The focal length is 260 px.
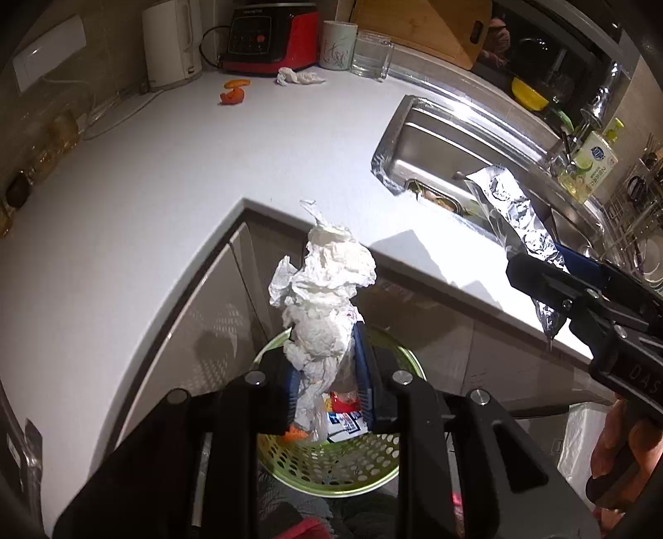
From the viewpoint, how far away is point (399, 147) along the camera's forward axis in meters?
0.58

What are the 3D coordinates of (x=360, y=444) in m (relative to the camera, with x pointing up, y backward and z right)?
(-0.341, -0.414, 0.066)

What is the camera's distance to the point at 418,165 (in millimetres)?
604

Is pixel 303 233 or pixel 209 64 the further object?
pixel 209 64

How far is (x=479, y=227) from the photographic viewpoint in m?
0.28

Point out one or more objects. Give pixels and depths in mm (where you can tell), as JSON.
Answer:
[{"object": "white counter", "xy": [165, 165], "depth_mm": 267}, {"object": "crumpled white paper towel", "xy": [326, 299], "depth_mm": 105}, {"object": "crumpled tissue", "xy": [298, 76], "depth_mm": 413}, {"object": "red appliance", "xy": [269, 37]}, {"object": "green perforated bin", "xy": [332, 469], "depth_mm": 330}, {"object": "foil", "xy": [514, 212], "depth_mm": 126}]

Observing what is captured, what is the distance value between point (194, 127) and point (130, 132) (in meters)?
0.15

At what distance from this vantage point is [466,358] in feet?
1.18

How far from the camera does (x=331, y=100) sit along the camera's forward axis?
0.39 metres

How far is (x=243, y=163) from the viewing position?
0.28m

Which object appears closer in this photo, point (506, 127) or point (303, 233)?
point (303, 233)

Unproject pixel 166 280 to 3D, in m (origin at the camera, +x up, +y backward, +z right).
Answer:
(-0.009, -0.196, -0.143)

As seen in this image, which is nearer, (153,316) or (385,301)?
(153,316)

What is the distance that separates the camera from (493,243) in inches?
10.58

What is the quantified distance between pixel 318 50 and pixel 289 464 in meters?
0.86

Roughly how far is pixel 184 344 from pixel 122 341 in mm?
96

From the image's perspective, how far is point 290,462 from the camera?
30.7 cm

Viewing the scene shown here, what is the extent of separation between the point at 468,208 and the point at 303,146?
1.599ft
